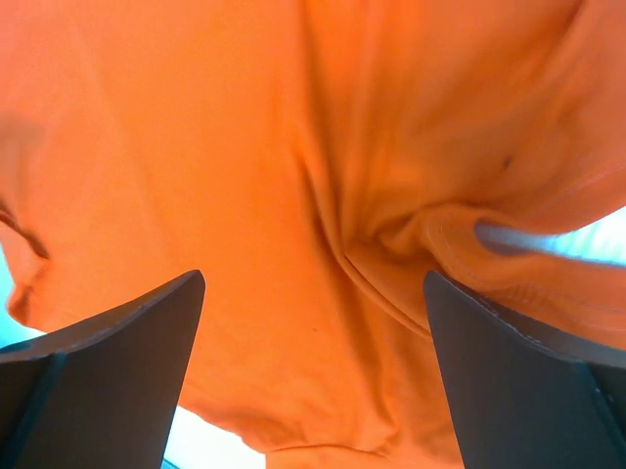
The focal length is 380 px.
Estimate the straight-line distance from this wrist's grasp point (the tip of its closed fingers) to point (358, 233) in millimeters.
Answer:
83

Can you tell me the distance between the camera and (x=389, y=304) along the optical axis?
214mm

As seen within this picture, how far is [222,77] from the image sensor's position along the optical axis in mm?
262

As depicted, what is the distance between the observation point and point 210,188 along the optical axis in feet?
0.902

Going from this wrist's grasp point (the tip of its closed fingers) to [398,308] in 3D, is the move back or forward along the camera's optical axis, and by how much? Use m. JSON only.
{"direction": "forward", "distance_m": 0.058}

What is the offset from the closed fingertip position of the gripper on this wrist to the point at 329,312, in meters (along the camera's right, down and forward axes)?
(0.011, 0.029, 0.093)

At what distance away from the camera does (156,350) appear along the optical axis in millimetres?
108

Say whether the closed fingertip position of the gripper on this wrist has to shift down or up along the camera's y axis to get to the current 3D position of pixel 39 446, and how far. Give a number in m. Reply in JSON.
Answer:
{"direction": "down", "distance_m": 0.019}

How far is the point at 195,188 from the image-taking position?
0.923 ft

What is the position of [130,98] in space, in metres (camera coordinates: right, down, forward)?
(-0.146, -0.113, 0.301)

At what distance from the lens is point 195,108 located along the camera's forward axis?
274 mm

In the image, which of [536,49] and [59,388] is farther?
[536,49]

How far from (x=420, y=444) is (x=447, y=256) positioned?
0.370 ft

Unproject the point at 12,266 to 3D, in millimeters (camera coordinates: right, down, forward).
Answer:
(-312, 27, 390)

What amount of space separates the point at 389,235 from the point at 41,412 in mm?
179

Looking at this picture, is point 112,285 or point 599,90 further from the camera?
point 112,285

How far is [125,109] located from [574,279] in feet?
1.069

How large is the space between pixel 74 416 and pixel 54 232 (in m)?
0.353

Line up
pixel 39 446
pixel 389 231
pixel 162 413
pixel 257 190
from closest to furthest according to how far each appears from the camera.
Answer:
pixel 39 446 → pixel 162 413 → pixel 389 231 → pixel 257 190

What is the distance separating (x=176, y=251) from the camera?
0.967ft

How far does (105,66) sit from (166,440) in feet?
1.010

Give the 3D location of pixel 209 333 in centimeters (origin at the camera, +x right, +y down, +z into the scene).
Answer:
(-7.9, 7.1, 28.7)

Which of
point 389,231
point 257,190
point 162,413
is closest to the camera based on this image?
point 162,413

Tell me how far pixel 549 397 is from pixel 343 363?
6.93 inches

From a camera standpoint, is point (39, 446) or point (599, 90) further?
point (599, 90)

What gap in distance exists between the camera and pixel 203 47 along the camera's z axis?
0.874ft

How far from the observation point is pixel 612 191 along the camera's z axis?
16.7cm
